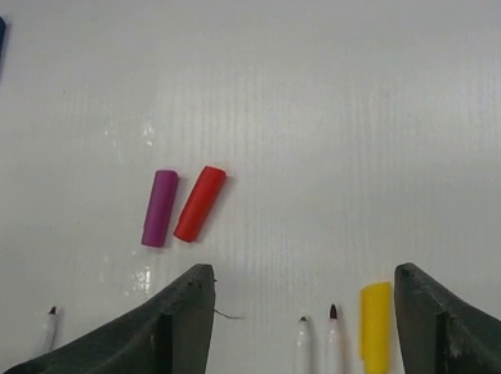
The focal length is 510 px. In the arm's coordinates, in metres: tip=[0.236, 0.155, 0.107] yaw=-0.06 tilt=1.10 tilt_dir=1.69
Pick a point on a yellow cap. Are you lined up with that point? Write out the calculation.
Yellow cap: pixel (374, 339)
Going straight down, the gripper lands at: (368, 288)
Gap right in the picture ≈ 0.002 m
Gap up in the picture ≈ -0.023 m
Picture right, in the arm's axes = (cos(yaw), sin(yaw)) = (cos(-0.06), sin(-0.06)) = (0.998, -0.060)
Picture up, in the arm's axes = (-sin(yaw), cos(yaw)) = (0.060, 0.998)
Move = gap right × picture right + gap up × picture up = 0.002 × (0.998, -0.060) + (-0.023) × (0.060, 0.998) = (0.001, -0.023) m
Target = tip + move = (0.236, 0.155) + (0.001, -0.023) = (0.237, 0.132) m
Length of the move = √(0.001² + (-0.023)²) = 0.023 m
Lined up (within 0.02 m)? 0.023 ≥ 0.02, so no
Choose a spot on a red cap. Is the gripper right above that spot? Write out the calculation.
Red cap: pixel (211, 179)
Going straight down, the gripper lands at: (368, 288)
Gap right in the picture ≈ -0.078 m
Gap up in the picture ≈ 0.056 m
Picture right, in the arm's axes = (cos(yaw), sin(yaw)) = (cos(-0.06), sin(-0.06)) = (0.998, -0.060)
Picture up, in the arm's axes = (-sin(yaw), cos(yaw)) = (0.060, 0.998)
Move = gap right × picture right + gap up × picture up = -0.078 × (0.998, -0.060) + 0.056 × (0.060, 0.998) = (-0.074, 0.061) m
Target = tip + move = (0.236, 0.155) + (-0.074, 0.061) = (0.162, 0.216) m
Length of the move = √((-0.074)² + 0.061²) = 0.096 m
Lined up (within 0.02 m)? 0.096 ≥ 0.02, so no
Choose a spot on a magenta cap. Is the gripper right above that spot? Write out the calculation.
Magenta cap: pixel (165, 183)
Going straight down, the gripper lands at: (368, 288)
Gap right in the picture ≈ -0.106 m
Gap up in the picture ≈ 0.057 m
Picture right, in the arm's axes = (cos(yaw), sin(yaw)) = (cos(-0.06), sin(-0.06)) = (0.998, -0.060)
Picture up, in the arm's axes = (-sin(yaw), cos(yaw)) = (0.060, 0.998)
Move = gap right × picture right + gap up × picture up = -0.106 × (0.998, -0.060) + 0.057 × (0.060, 0.998) = (-0.102, 0.063) m
Target = tip + move = (0.236, 0.155) + (-0.102, 0.063) = (0.134, 0.218) m
Length of the move = √((-0.102)² + 0.063²) = 0.120 m
Lined up (within 0.02 m)? 0.120 ≥ 0.02, so no
